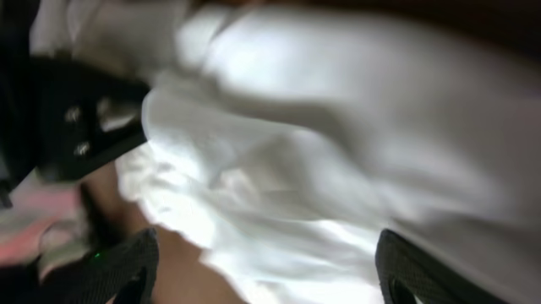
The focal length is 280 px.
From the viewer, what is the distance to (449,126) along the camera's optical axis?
8.5 centimetres

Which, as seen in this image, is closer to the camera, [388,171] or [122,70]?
[388,171]

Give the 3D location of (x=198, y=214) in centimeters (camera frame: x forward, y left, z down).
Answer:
(18.8, 4.8, 4.3)

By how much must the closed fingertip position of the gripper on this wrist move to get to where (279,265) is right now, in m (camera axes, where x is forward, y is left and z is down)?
(0.058, -0.007, 0.029)

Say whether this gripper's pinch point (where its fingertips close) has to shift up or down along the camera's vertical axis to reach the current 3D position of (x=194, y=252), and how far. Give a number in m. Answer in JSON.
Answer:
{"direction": "down", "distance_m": 0.050}

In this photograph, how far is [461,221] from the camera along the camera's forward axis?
87 mm

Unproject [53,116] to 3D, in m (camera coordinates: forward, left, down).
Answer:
(0.148, 0.117, -0.019)

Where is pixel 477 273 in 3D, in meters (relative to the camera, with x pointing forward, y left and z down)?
(0.086, -0.067, 0.039)

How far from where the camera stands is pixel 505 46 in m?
0.07

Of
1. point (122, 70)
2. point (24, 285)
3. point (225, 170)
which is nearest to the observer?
point (225, 170)

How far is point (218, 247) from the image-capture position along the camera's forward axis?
18.2 centimetres

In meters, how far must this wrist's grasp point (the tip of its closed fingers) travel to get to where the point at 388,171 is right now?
0.05

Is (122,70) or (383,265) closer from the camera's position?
(383,265)

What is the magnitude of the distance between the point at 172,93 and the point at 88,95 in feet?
0.15

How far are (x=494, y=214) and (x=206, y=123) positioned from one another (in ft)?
0.45

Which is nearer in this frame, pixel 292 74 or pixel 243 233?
pixel 292 74

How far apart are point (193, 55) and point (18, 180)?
118 millimetres

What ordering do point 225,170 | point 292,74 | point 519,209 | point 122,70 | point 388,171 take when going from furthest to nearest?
1. point 122,70
2. point 225,170
3. point 292,74
4. point 388,171
5. point 519,209

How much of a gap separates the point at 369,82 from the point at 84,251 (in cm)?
49.1

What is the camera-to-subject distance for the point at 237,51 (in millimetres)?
142

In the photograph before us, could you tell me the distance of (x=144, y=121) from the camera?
17.3 centimetres

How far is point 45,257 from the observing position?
41.7cm

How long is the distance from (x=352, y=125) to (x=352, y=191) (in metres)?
0.03

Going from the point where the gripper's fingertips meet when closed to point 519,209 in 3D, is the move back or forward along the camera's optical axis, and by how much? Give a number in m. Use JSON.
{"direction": "back", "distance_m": 0.018}

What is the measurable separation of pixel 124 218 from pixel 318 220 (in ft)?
1.03

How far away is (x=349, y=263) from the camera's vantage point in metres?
0.12

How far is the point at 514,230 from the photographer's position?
0.08m
